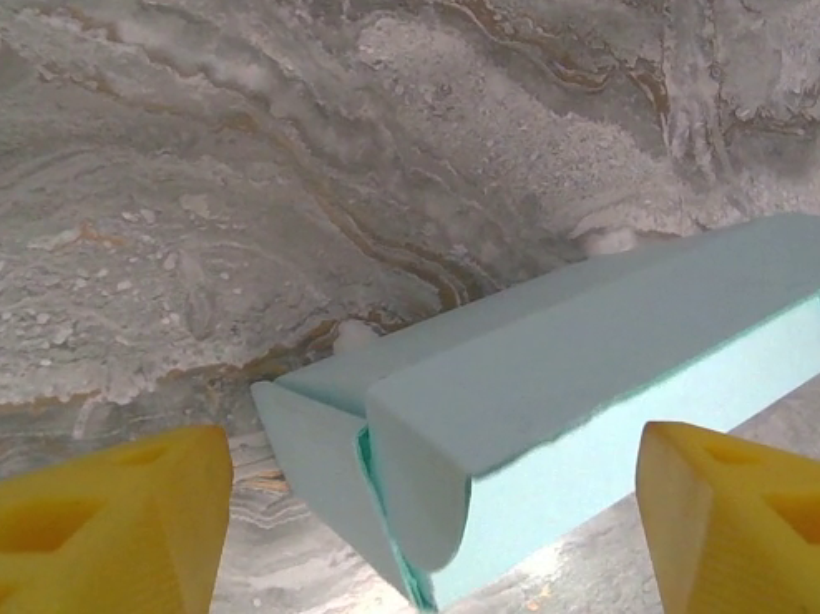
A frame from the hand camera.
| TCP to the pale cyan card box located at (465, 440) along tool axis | 1.9 centimeters |
